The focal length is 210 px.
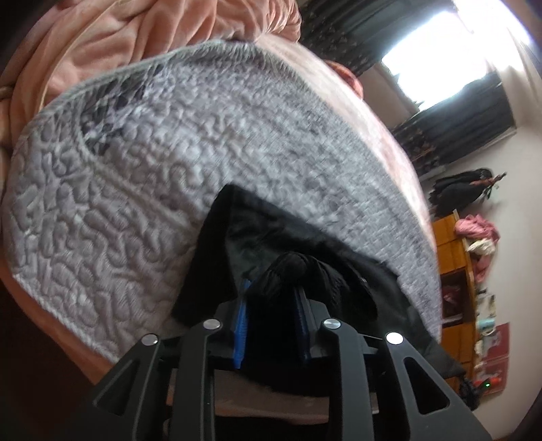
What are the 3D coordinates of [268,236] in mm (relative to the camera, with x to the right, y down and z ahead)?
(-2, 4, 157)

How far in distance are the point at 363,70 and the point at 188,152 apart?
3.102 metres

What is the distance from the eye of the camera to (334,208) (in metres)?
0.362

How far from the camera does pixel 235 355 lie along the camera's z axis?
0.206 feet

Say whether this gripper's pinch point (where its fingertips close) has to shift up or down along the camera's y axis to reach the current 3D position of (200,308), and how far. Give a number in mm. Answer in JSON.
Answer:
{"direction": "down", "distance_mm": 35}

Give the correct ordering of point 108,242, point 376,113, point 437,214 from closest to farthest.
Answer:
point 108,242 → point 437,214 → point 376,113

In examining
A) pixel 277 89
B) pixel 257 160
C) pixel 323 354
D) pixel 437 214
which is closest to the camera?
pixel 323 354

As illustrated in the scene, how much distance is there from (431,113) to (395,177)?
9.018 ft

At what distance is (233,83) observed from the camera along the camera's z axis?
319mm

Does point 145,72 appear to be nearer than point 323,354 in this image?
No

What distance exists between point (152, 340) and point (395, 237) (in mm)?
605

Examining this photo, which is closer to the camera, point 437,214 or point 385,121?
point 437,214

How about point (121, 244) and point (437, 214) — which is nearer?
point (121, 244)

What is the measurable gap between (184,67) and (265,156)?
219mm

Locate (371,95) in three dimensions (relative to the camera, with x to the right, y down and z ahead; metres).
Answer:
(1.495, -2.016, 2.347)

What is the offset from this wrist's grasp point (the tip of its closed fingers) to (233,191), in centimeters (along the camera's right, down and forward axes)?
(-3.3, -7.0, 5.2)

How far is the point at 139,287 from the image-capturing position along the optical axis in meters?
0.159

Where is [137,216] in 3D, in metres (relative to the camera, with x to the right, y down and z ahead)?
(-0.133, -0.015, 0.178)

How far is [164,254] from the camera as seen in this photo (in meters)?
0.182

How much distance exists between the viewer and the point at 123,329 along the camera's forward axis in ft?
0.448

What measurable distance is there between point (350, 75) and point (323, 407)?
2119mm

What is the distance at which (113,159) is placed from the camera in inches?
6.61

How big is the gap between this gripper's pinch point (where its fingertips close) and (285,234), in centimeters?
4.6

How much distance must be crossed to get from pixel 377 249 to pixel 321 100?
502 millimetres

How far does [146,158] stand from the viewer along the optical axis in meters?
0.188

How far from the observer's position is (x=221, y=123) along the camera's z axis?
0.265 meters

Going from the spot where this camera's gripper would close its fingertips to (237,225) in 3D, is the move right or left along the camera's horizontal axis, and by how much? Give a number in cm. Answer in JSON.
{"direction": "left", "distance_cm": 2.4}
